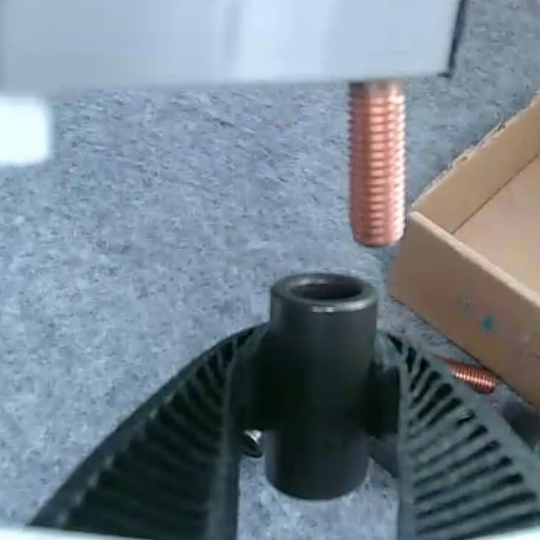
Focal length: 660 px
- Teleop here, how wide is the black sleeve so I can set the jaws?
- 1.8 centimetres
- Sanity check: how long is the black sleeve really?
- 3.9 centimetres
